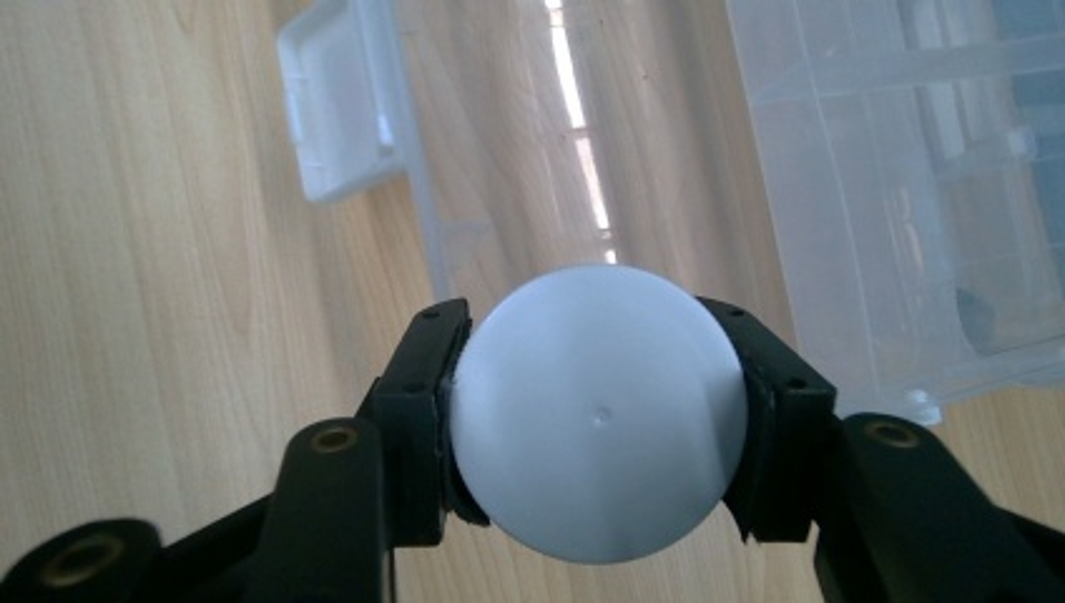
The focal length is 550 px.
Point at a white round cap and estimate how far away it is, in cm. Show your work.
Pixel: (601, 395)
Edge pixels: (597, 267), (597, 561)
Span in the image = 561 - 267 = 294 px
Physical span ≈ 4.2 cm
Distance from the camera = focal length · physical span / span in the image = 550 · 4.2 / 294 = 7.9 cm
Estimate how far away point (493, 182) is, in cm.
28.1
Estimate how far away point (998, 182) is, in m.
0.346
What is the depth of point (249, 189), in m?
0.256
